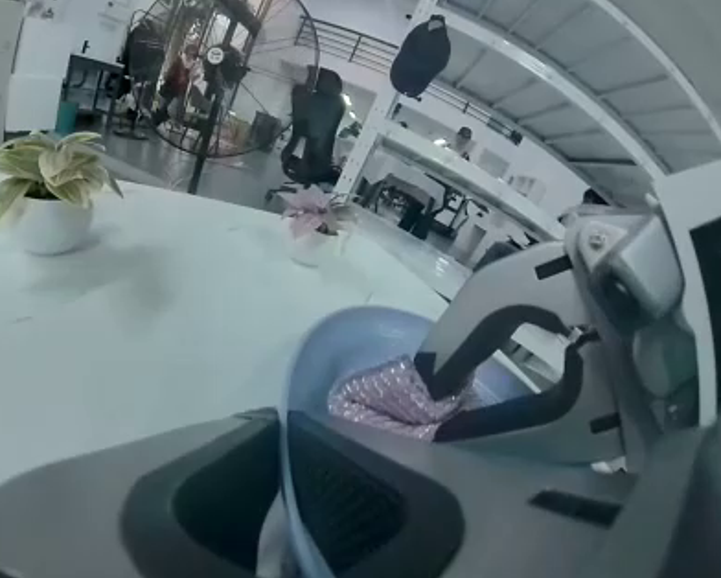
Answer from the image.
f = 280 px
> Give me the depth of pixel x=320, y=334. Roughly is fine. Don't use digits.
sixteen centimetres
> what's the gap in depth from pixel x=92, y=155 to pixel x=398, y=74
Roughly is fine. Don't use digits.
sixty-three centimetres
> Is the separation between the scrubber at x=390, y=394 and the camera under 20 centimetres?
yes
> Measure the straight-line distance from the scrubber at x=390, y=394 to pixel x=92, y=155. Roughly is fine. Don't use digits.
twenty-two centimetres
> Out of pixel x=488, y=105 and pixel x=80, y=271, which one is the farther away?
pixel x=488, y=105
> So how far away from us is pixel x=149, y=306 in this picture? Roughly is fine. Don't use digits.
thirteen centimetres
